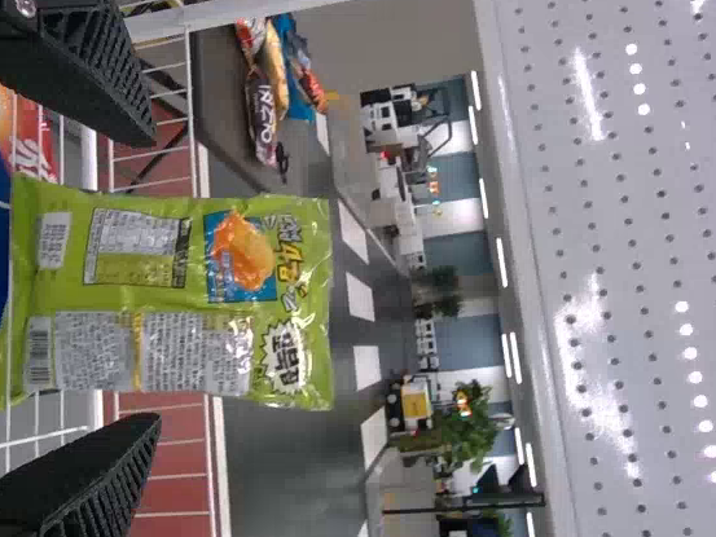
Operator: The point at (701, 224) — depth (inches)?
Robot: 13.7 in
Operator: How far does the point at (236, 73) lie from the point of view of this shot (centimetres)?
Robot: 133.7 cm
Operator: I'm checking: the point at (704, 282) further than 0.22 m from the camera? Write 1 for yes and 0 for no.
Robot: 1
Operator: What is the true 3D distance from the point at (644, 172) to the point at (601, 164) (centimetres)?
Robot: 3.0 cm
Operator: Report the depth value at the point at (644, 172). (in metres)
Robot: 0.361 m
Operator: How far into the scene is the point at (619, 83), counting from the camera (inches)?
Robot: 14.8 in
